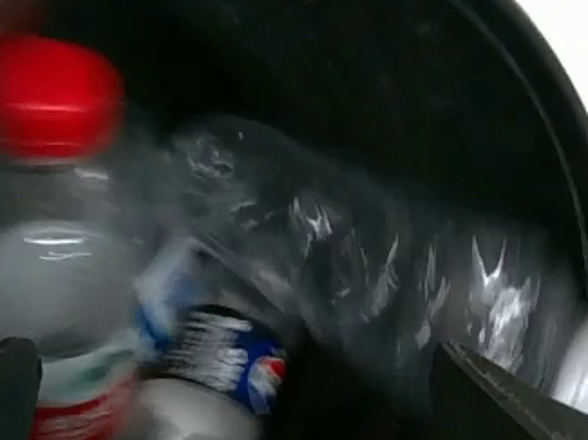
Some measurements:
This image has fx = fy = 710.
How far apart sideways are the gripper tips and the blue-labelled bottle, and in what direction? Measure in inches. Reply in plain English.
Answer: Laterally, the blue-labelled bottle lies away from the gripper tips by 0.5 inches to the left.
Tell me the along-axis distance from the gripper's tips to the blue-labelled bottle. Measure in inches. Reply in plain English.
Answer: The approach-axis offset between the TCP and the blue-labelled bottle is 3.7 inches.
